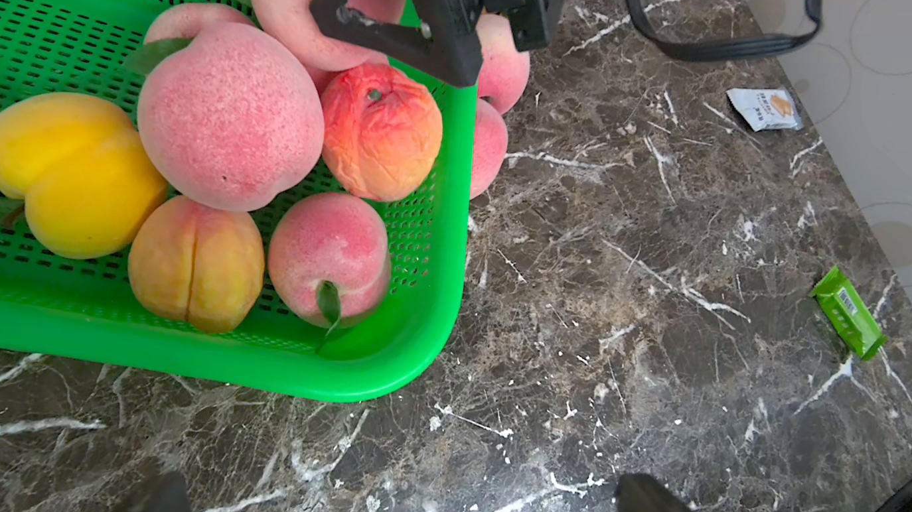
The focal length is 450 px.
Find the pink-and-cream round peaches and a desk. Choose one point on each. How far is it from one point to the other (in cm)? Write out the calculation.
Pink-and-cream round peaches: at (229, 122), depth: about 18.8 cm
Desk: at (594, 258), depth: about 39.8 cm
Gap across the image: about 25.3 cm
Depth gap = 39.8 - 18.8 = 21.0 cm
Distance = sqrt(gap across the image^2 + depth gap^2) = sqrt(25.3^2 + 21.0^2) = 32.9 cm
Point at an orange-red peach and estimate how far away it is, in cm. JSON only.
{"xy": [381, 135], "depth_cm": 23.9}
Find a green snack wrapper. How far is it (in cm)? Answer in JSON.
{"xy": [846, 314], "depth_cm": 45.7}
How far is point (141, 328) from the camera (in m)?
0.192
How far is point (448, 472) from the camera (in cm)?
30.7
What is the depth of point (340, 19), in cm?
19.7
